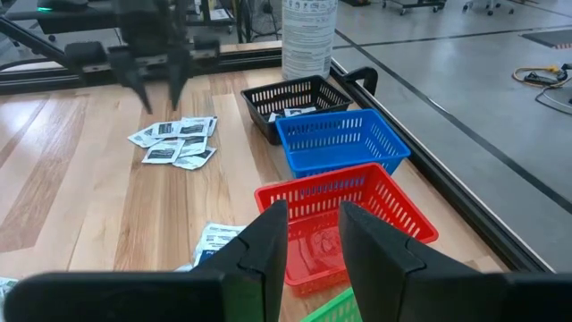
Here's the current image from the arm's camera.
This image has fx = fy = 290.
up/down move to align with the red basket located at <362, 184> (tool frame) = Down by 9.4 cm
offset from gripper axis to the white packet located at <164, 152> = Left by 19.7 cm; down by 8.6 cm
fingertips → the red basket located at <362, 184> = 25.4 cm
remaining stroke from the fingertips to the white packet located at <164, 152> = 31.9 cm
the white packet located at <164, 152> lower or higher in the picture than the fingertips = Higher
